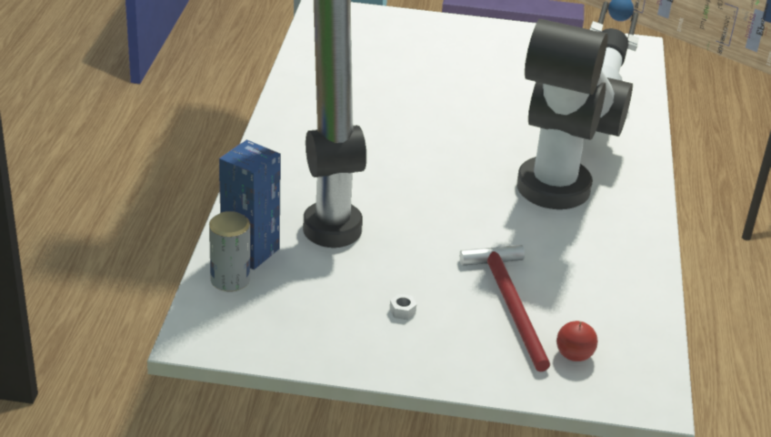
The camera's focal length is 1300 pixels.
How far does the nut at pixel (403, 307) lie from the point of view of this shot? (in cm) Tell me briefly. Somewhere near 212 centimeters.
How much farther into the scene does the ball at pixel (621, 9) lie than the hammer at pixel (510, 294)? (in cm) Tell me briefly. Around 54 centimeters, I think.
What distance is the box at pixel (254, 195) from the camera at? (in cm) Tell me briefly. 211 centimeters, roughly.
What depth does the camera see the spot at (512, 300) at? (in cm) Tell me briefly. Close to 214 centimeters.
